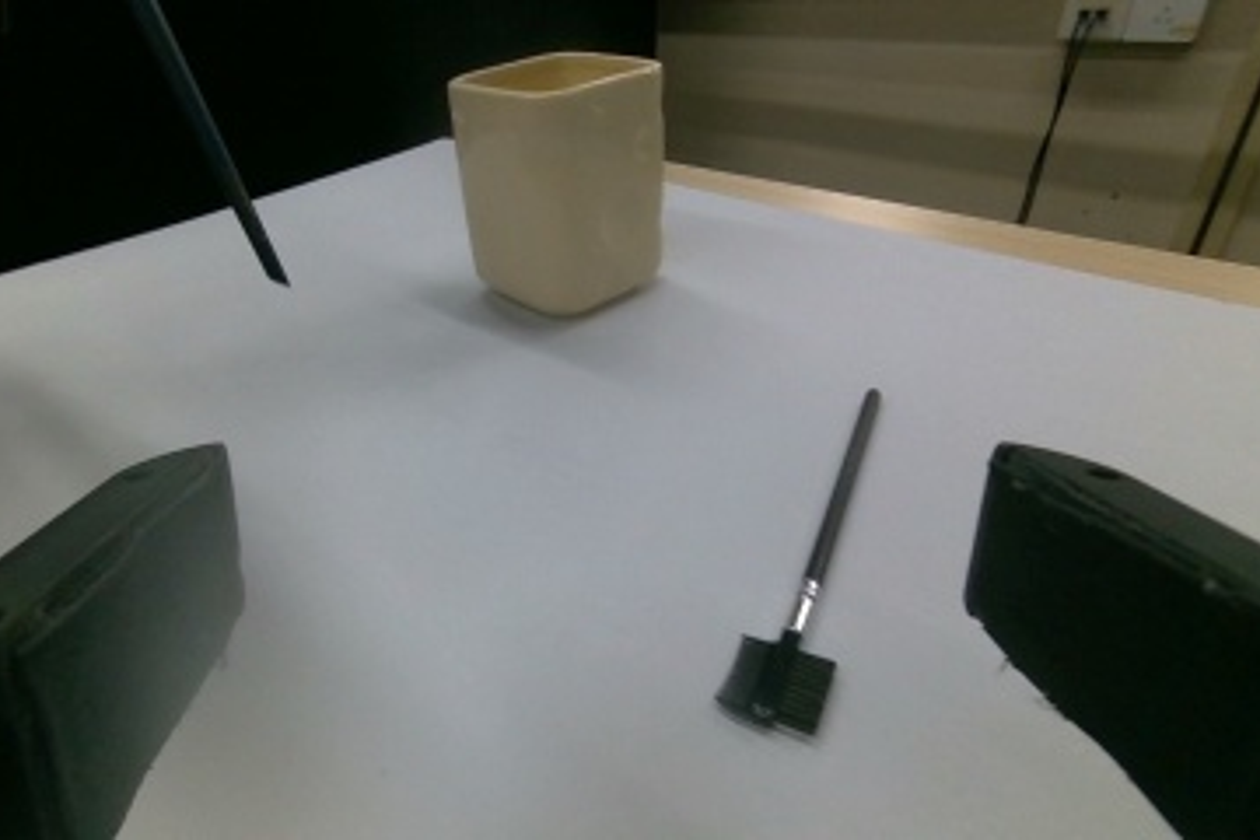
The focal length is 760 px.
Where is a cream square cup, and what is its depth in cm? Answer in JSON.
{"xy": [558, 113], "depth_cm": 32.5}
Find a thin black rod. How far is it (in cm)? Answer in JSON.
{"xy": [831, 523], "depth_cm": 24.5}
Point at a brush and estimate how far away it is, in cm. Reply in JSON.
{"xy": [775, 691], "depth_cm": 19.6}
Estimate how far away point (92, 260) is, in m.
0.540
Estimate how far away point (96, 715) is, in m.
0.060
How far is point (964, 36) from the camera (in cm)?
124.4
